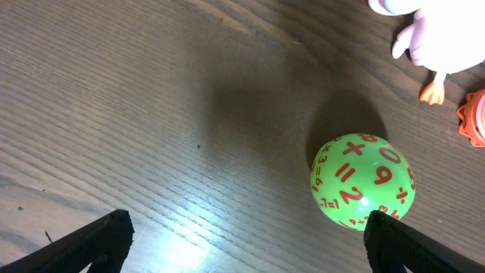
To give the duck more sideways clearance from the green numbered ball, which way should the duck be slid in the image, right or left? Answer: right
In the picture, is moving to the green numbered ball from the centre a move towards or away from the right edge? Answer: towards
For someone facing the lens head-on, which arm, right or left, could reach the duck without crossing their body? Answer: left
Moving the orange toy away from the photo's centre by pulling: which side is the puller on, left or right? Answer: right
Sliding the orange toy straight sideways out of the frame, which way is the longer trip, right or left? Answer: left
